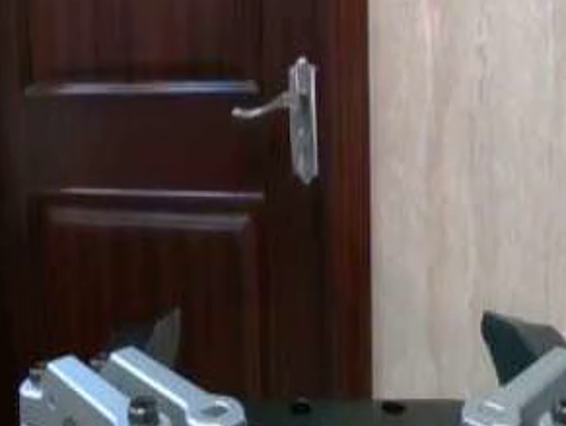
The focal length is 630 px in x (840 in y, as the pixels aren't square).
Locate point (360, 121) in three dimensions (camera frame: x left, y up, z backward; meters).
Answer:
(-0.100, 0.090, -0.819)

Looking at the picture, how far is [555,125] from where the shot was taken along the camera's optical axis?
776 mm

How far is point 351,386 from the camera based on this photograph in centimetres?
87.5

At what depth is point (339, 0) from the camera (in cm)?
79.9

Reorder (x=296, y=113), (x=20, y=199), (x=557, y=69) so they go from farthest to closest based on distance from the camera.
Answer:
(x=20, y=199)
(x=296, y=113)
(x=557, y=69)

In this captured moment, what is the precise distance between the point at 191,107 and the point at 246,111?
11.3cm

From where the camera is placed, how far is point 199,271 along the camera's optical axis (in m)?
1.05

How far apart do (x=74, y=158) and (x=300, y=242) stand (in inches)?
15.59

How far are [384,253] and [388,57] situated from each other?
196 mm

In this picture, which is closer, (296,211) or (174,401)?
(174,401)

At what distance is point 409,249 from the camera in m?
0.85

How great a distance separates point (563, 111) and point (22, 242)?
878 millimetres

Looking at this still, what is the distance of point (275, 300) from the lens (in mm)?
1020

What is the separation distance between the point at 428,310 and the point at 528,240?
0.476 ft

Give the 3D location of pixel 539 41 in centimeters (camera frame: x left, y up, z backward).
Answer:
(-31.6, 15.9, -76.4)

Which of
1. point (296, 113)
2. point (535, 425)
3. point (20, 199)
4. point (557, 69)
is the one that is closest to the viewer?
point (535, 425)

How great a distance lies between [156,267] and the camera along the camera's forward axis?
1.06m

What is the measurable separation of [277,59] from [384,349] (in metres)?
0.35

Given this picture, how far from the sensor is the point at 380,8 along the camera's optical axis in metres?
0.81

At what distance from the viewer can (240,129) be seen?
3.234 feet

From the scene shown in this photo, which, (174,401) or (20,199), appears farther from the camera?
(20,199)

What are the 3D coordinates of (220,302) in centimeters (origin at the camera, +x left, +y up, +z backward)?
(10.1, -10.5, -104.5)
